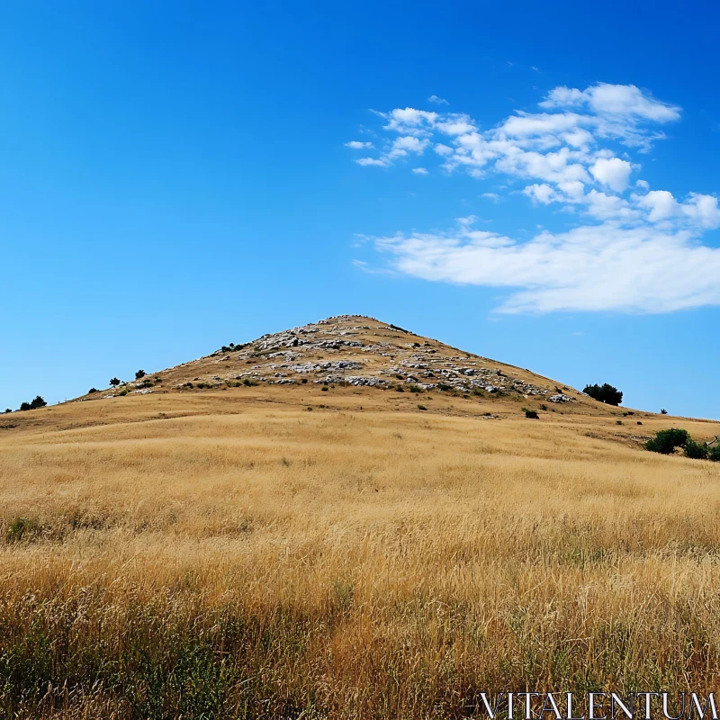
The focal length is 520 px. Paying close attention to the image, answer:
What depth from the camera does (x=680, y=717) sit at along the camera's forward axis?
13.6 ft

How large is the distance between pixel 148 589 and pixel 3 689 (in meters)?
1.64

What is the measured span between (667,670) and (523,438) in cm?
3007

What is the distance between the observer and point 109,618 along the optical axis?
16.8 feet

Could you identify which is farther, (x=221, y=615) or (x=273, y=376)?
(x=273, y=376)

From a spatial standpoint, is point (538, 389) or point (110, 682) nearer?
point (110, 682)

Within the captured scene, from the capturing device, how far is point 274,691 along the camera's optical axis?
4297mm

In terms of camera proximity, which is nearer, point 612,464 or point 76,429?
point 612,464

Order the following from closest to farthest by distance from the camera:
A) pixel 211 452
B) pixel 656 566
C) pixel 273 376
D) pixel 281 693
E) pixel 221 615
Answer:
pixel 281 693 → pixel 221 615 → pixel 656 566 → pixel 211 452 → pixel 273 376

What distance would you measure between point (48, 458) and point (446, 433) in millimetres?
22265

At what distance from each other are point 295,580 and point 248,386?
196 ft

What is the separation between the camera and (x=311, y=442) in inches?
1064

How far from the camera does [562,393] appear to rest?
71812mm

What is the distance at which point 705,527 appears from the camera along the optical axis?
10.6 metres

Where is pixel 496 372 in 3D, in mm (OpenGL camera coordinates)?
(20138, -1795, -77062)

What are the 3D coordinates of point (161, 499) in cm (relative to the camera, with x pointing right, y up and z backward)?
(-481, -339, -1265)

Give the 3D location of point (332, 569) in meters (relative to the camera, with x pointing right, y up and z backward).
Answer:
(-0.35, -2.70, -6.72)

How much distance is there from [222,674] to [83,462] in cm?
1729

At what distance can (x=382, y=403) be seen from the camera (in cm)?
5306

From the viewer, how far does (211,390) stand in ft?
206

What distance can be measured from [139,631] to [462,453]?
2084cm

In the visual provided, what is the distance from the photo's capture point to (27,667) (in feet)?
15.0

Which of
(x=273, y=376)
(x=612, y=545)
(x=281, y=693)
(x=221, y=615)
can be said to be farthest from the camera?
(x=273, y=376)
